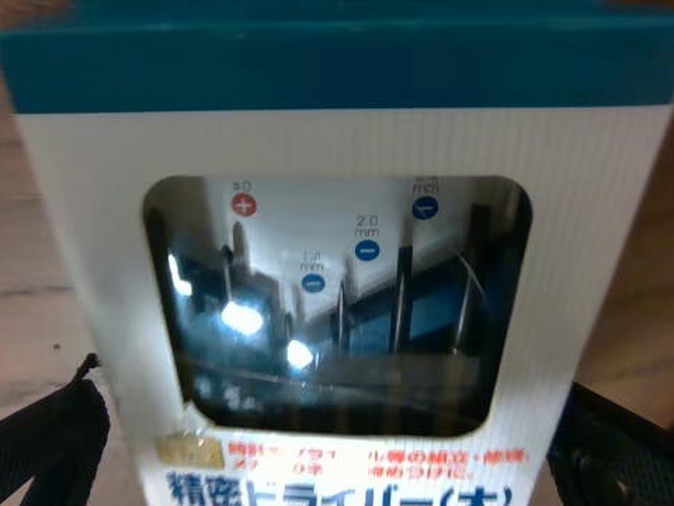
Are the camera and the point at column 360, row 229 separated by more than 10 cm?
No
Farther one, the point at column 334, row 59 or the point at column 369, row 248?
The point at column 369, row 248
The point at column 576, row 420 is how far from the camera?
About 8.4 cm
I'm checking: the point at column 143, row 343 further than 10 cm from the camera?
No
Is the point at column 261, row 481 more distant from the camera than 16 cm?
No
